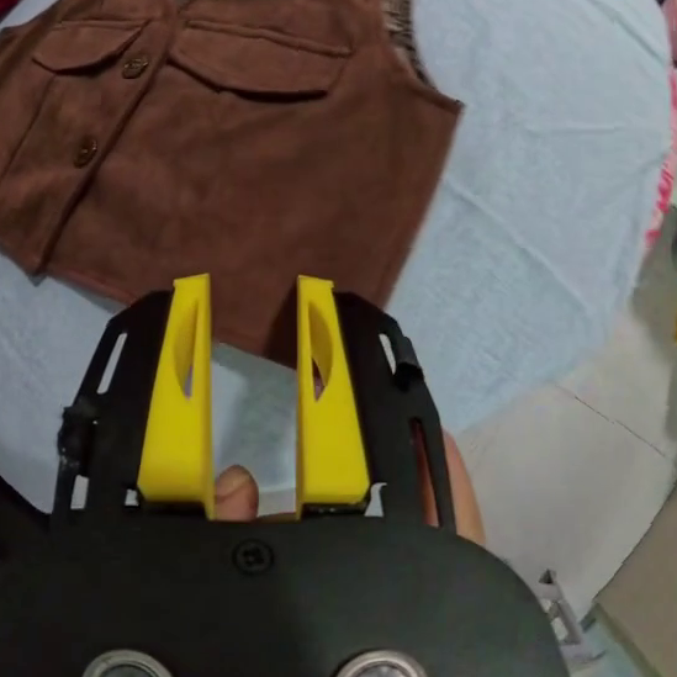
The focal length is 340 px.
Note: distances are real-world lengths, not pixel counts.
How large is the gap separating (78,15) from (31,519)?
1.471 ft

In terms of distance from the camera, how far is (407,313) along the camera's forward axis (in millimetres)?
197

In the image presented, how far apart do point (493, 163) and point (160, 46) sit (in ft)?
0.785

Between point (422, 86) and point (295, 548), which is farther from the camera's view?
point (422, 86)

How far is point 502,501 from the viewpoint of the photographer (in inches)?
8.53

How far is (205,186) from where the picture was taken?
17.5 centimetres

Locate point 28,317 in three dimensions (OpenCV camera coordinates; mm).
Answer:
(-222, -9, 183)

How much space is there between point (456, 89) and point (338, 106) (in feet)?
0.276

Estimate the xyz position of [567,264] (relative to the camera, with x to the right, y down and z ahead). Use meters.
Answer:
(0.150, -0.042, 0.198)

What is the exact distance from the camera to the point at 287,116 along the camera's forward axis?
0.174 metres

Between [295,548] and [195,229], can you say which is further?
[195,229]

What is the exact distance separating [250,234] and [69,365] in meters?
0.156

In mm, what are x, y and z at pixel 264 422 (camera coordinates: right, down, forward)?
(-42, 50, 199)

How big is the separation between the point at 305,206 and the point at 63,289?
0.173 metres

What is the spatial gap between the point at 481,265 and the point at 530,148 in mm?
90

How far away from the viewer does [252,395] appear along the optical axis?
197mm

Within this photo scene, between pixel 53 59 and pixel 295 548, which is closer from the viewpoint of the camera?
pixel 295 548

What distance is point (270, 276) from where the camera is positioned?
0.181 m

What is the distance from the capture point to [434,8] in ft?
0.581

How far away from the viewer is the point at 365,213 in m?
0.180

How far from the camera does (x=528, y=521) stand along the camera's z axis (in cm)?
22.2
